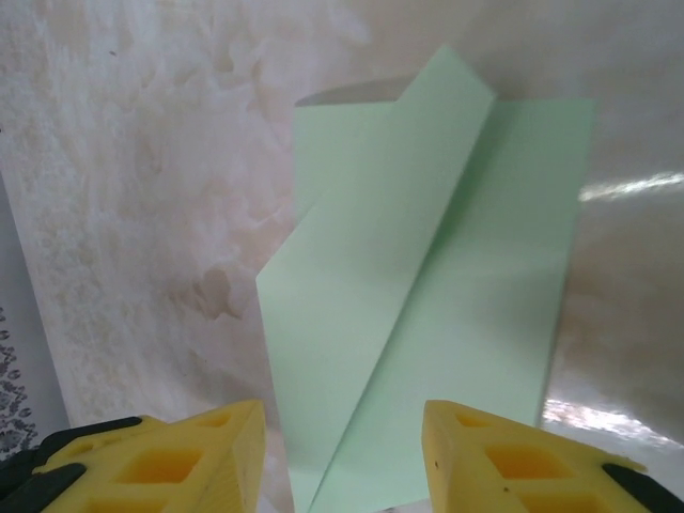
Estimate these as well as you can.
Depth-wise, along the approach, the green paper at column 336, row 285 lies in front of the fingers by 6.1 cm.
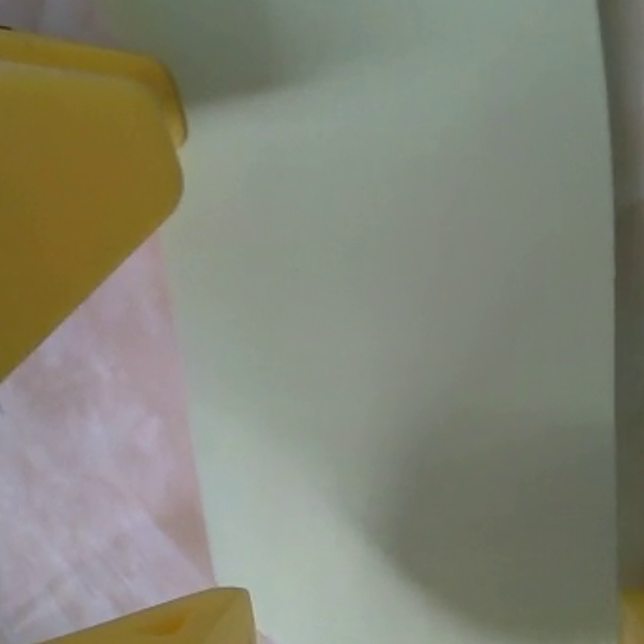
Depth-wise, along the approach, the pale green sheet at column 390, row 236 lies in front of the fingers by 3.1 cm.
